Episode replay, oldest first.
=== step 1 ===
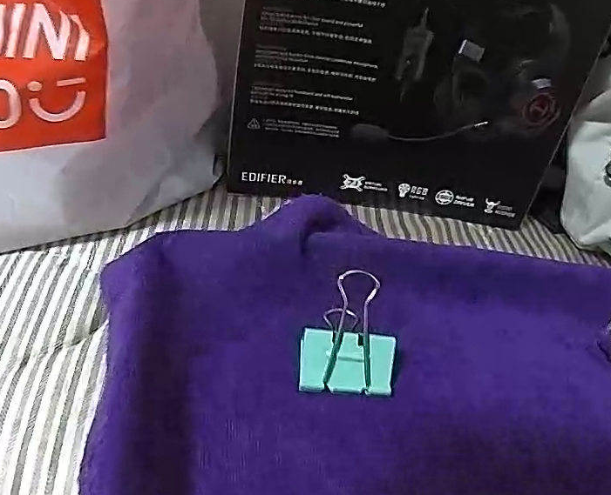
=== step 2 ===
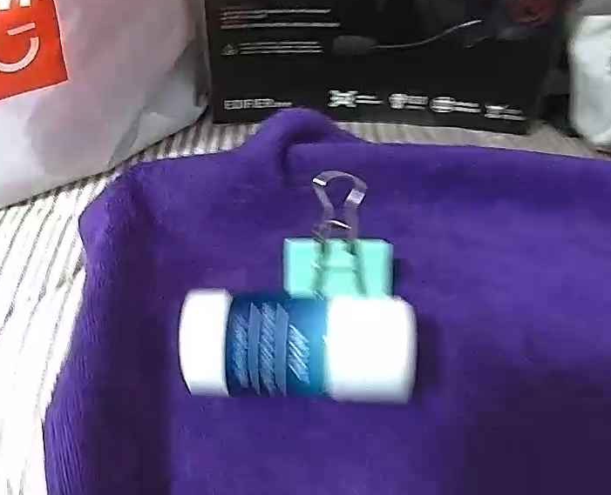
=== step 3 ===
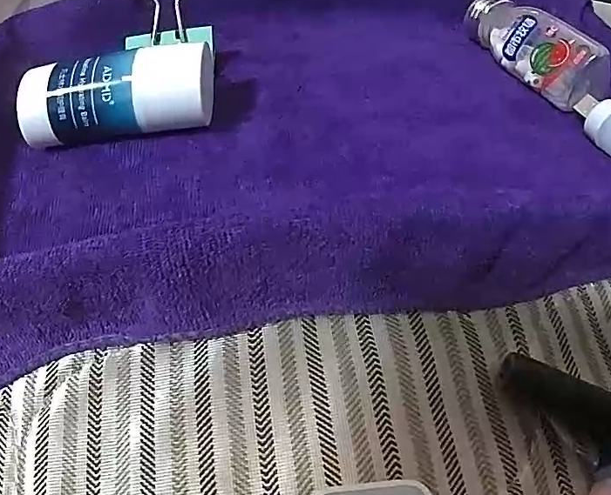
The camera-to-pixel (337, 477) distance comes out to 12.4 centimeters.
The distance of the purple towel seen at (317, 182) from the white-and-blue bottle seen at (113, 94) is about 8.3 centimeters.
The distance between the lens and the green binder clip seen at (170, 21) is 24.0 centimeters.
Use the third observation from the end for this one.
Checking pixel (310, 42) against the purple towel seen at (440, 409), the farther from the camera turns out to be pixel (310, 42).
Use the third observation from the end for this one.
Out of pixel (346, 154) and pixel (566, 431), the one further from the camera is pixel (346, 154).
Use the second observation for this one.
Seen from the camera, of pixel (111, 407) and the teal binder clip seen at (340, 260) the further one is the teal binder clip seen at (340, 260).
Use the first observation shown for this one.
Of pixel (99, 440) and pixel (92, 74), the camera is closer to pixel (99, 440).
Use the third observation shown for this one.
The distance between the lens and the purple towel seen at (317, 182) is 19.0 centimeters.
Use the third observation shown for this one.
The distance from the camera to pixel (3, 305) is 12.5 centimeters.
